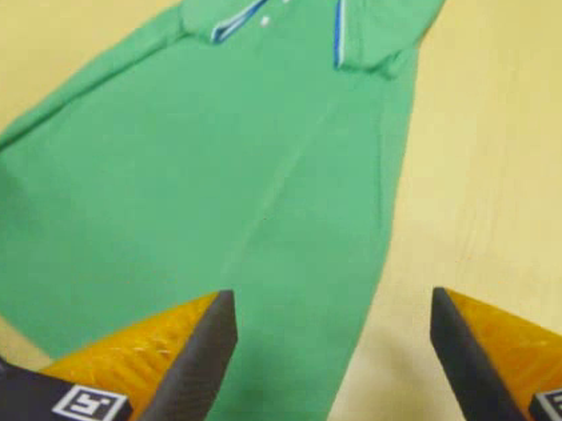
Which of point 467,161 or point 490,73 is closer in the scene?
point 467,161

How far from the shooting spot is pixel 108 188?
32.5 centimetres

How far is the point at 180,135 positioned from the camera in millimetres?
349

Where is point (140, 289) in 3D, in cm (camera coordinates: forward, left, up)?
(27.9, 9.5, -6.5)

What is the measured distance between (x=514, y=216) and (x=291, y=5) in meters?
0.361

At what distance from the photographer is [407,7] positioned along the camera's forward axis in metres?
0.423

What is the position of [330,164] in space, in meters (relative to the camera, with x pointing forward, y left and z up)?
(0.319, -0.037, 0.039)

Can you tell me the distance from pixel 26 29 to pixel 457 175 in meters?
0.599

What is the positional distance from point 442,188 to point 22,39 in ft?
1.877

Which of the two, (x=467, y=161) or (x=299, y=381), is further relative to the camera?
(x=467, y=161)

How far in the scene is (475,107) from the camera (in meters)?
0.333

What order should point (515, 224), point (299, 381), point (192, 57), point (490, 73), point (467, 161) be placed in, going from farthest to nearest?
point (192, 57) > point (490, 73) > point (467, 161) > point (515, 224) > point (299, 381)

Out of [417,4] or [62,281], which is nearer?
[62,281]

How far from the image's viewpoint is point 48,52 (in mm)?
447

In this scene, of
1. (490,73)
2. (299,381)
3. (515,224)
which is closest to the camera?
(299,381)

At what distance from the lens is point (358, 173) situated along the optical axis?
311 mm

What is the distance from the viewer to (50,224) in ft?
1.022

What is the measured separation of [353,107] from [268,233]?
0.146 meters

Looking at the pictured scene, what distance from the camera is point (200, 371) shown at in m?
0.117

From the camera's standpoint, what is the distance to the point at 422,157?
1.025 feet

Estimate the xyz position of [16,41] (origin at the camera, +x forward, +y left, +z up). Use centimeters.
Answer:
(47.5, 38.3, 23.7)

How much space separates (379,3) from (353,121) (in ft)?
0.706

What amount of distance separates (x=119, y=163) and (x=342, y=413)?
0.267 meters
